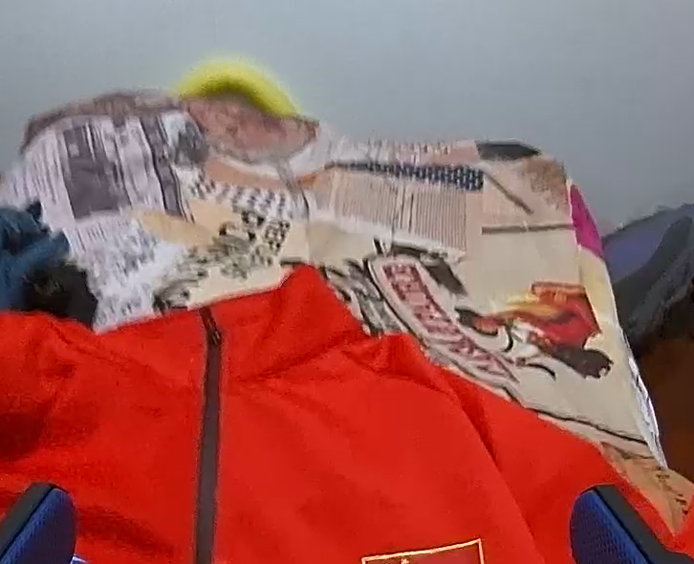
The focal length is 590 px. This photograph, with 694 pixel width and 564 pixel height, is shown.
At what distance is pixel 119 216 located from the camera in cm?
59.2

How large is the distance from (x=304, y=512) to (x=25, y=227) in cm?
33.1

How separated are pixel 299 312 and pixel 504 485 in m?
0.173

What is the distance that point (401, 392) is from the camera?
32.9 centimetres

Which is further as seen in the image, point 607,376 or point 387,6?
point 387,6

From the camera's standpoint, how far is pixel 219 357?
0.367 meters

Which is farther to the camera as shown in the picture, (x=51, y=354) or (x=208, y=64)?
(x=208, y=64)

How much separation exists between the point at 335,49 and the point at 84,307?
1102mm

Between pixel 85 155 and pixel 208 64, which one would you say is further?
pixel 208 64

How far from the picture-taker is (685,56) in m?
1.328

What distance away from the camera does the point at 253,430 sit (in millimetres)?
321

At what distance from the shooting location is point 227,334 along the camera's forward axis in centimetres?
38.1

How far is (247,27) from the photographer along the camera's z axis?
1352 mm

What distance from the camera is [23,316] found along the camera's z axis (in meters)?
0.341

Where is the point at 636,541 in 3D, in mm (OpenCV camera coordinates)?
(51, 44, 87)

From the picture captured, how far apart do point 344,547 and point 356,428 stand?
7.1 centimetres

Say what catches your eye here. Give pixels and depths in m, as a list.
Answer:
- newspaper-print cover (432, 266): 0.630 m
- dark zip (206, 527): 0.280 m

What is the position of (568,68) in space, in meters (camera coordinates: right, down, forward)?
(0.572, -0.557, 1.377)
